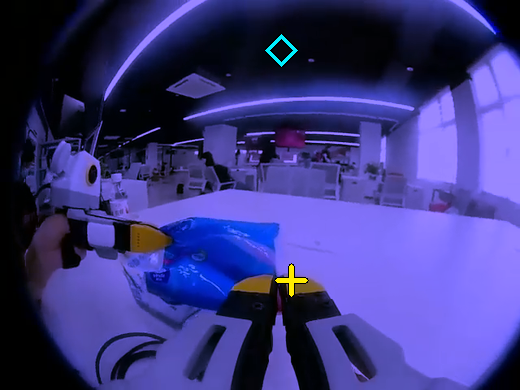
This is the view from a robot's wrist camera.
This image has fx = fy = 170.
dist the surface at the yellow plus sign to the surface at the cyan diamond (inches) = 117
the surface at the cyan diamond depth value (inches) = 76
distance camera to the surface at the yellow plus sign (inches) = 4
